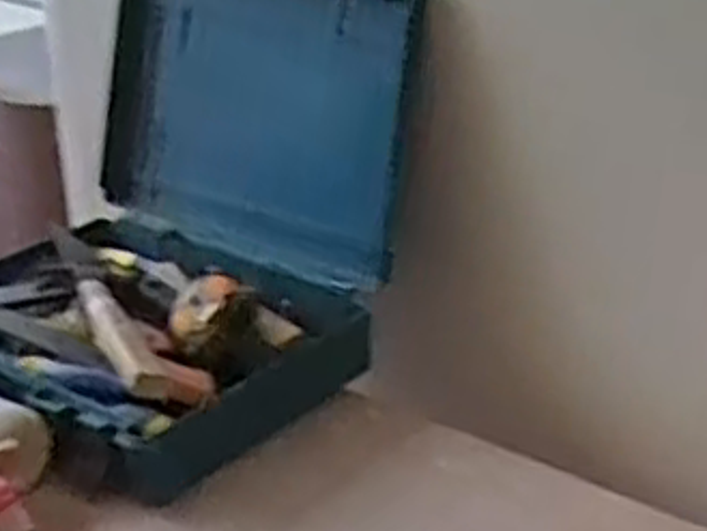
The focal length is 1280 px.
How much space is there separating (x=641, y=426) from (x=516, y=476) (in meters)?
0.145

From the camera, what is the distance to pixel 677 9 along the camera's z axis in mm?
702

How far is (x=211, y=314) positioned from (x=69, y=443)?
170 millimetres

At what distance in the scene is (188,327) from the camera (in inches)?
46.09

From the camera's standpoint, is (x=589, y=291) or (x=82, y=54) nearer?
(x=589, y=291)

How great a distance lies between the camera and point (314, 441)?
1120mm

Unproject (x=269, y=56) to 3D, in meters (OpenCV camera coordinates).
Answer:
(-0.085, -0.212, 1.296)

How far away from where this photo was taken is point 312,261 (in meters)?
1.284

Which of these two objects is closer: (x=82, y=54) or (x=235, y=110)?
(x=235, y=110)

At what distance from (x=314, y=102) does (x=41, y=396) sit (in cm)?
39.9

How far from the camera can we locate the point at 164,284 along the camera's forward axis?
1249 millimetres

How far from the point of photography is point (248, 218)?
1.334 metres

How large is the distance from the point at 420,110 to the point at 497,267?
241mm

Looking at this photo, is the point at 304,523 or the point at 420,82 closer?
the point at 304,523

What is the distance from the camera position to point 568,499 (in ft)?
3.440

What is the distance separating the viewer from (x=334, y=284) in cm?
126.3

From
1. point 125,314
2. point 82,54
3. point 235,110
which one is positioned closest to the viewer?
point 125,314

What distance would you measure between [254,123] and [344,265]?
190 mm

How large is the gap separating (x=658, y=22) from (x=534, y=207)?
0.965 feet

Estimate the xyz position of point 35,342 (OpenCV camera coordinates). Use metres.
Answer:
(-0.292, 0.071, 1.175)

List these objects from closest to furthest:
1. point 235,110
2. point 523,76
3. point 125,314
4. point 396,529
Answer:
point 523,76
point 396,529
point 125,314
point 235,110

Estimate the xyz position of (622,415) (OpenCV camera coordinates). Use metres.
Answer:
(0.242, 0.135, 1.153)

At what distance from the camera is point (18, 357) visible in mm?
1173
